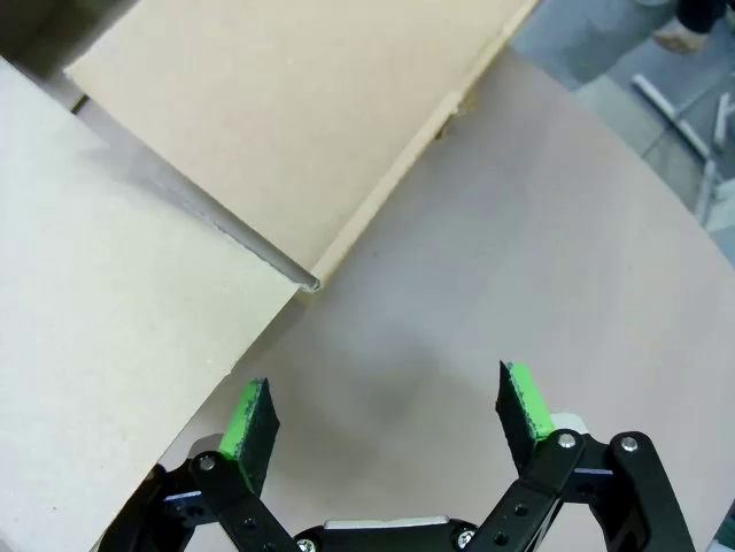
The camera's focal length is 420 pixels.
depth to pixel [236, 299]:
13 cm
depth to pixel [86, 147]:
14 cm
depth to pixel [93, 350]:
11 cm
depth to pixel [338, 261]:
14 cm
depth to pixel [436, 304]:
25 cm
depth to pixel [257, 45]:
12 cm
